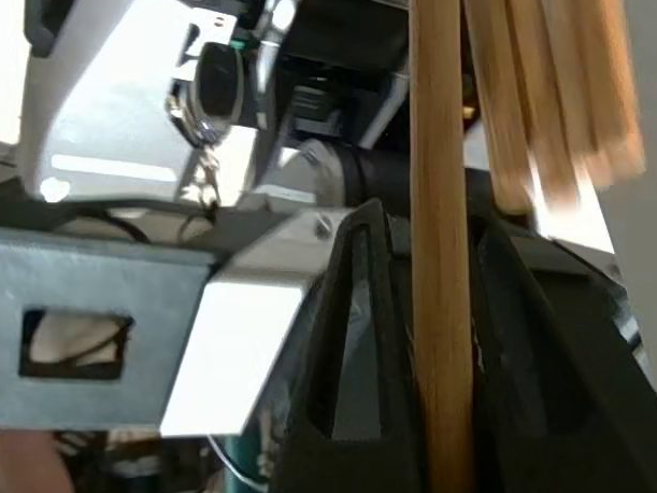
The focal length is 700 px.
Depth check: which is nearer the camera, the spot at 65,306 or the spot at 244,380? spot at 65,306
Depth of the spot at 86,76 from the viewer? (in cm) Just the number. 64.6
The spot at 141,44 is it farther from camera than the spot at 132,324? Yes
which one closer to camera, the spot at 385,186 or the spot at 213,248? spot at 213,248
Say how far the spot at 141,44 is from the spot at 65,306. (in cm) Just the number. 34.3
